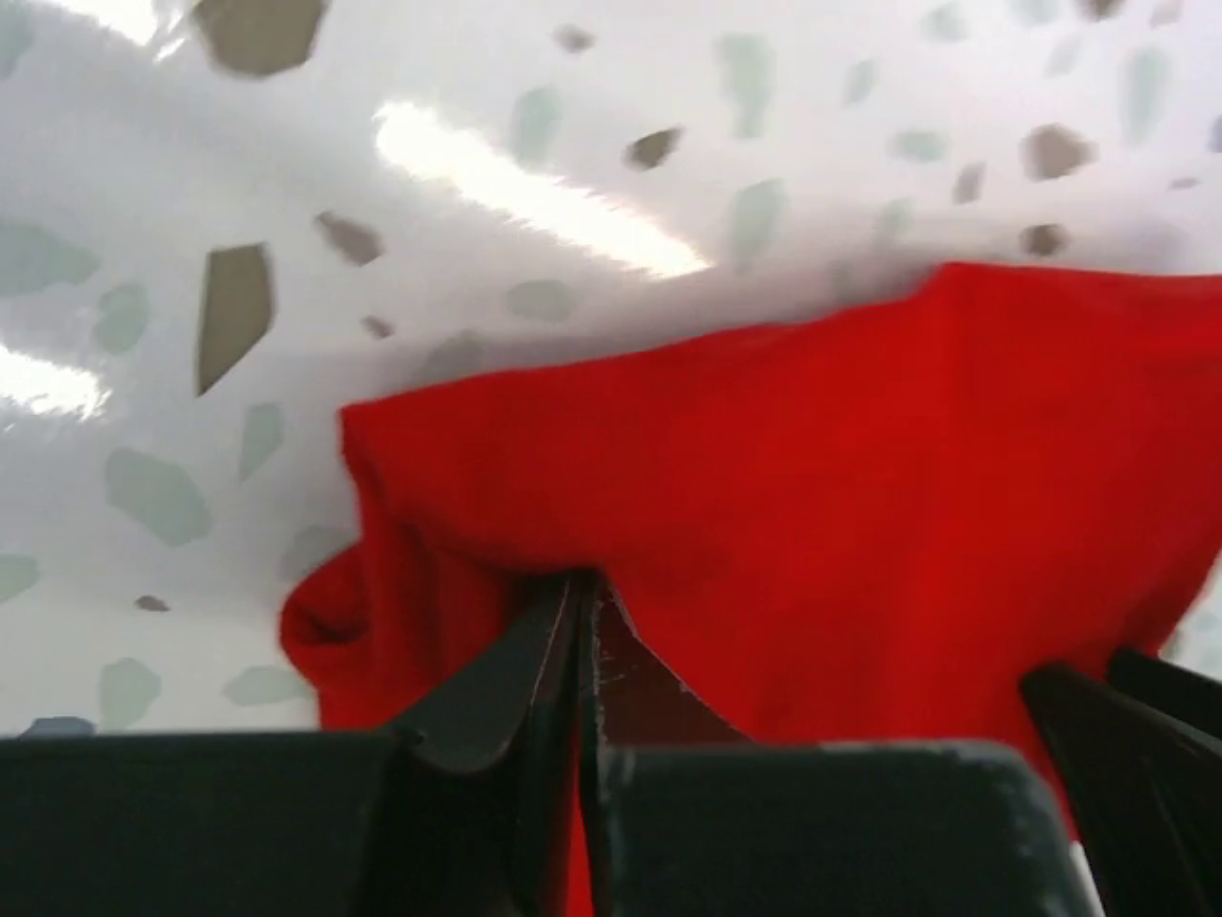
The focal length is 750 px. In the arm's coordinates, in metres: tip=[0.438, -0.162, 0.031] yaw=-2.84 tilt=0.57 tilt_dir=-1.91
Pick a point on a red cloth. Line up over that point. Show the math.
Red cloth: pixel (863, 514)
Where the gripper would land: (553, 543)
Offset right in the picture ≈ 0.068 m
Offset up in the picture ≈ 0.005 m
Picture right, in the arm's axes = (cos(yaw), sin(yaw)) = (cos(-2.84), sin(-2.84)) = (-0.955, -0.297)
Picture up, in the arm's axes = (-sin(yaw), cos(yaw)) = (0.297, -0.955)
Move = offset right × picture right + offset up × picture up = 0.068 × (-0.955, -0.297) + 0.005 × (0.297, -0.955) = (-0.063, -0.025) m
New position = tip + move = (0.438, -0.162) + (-0.063, -0.025) = (0.375, -0.187) m
Distance to move = √((-0.063)² + (-0.025)²) = 0.068 m
Lined up before the move (within 0.02 m)? 0.068 ≥ 0.02, so no
